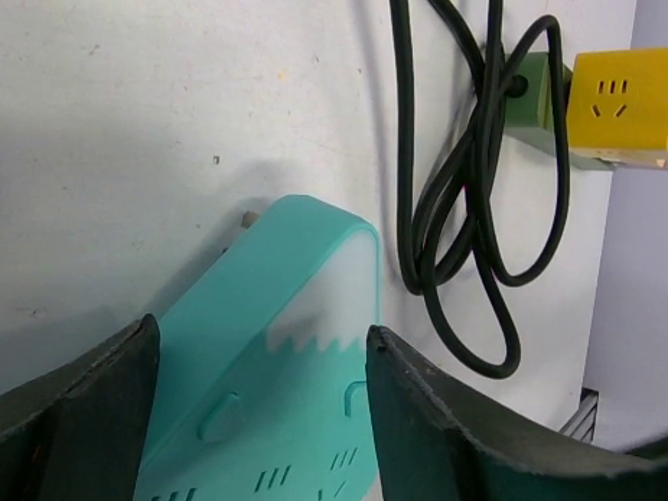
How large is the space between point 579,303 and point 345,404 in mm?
500

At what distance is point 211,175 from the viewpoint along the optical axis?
18.5cm

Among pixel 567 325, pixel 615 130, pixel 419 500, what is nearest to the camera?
pixel 419 500

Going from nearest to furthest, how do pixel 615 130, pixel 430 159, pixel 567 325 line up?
pixel 430 159 < pixel 615 130 < pixel 567 325

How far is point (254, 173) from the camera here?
202 mm

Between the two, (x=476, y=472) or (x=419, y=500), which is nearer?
(x=476, y=472)

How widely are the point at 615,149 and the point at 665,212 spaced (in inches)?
16.33

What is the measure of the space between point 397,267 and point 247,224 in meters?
0.12

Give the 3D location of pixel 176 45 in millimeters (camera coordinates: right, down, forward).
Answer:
(-47, -62, 168)

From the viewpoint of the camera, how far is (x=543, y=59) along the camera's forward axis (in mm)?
349

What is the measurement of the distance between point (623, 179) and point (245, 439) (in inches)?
27.70

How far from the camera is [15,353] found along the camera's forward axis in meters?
0.14

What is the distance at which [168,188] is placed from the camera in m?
0.17

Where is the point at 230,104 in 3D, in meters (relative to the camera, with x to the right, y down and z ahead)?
(-0.035, -0.049, 0.188)

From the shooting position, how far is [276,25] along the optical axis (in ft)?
0.66

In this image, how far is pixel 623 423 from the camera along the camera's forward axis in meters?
0.77

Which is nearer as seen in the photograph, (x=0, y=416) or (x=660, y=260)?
(x=0, y=416)

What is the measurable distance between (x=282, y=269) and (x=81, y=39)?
0.268 ft

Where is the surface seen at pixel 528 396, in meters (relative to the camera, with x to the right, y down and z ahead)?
(0.177, 0.133, 0.527)

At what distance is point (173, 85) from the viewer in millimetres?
169

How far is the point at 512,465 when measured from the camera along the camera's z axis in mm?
60

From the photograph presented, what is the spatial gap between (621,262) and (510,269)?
0.39 metres

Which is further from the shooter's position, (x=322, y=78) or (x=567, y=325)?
(x=567, y=325)
